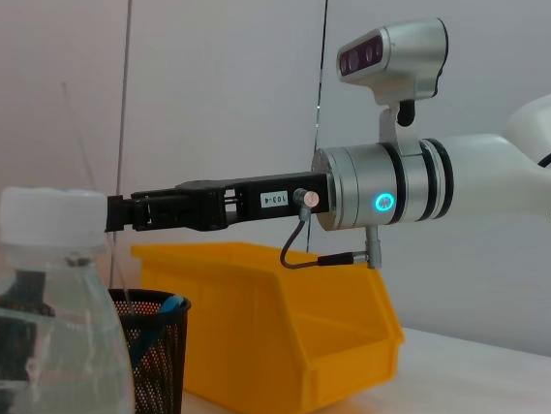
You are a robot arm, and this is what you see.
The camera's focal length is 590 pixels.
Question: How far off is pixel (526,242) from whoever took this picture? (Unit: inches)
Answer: 31.4 inches from the camera.

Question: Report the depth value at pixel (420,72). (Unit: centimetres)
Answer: 36.9 centimetres from the camera.

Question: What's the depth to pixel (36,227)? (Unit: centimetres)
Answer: 17.9 centimetres or so.

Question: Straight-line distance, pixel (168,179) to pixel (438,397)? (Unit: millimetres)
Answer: Somewhere around 359 millimetres.

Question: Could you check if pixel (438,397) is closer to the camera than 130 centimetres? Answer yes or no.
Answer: yes

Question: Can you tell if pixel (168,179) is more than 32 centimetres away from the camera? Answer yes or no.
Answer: yes

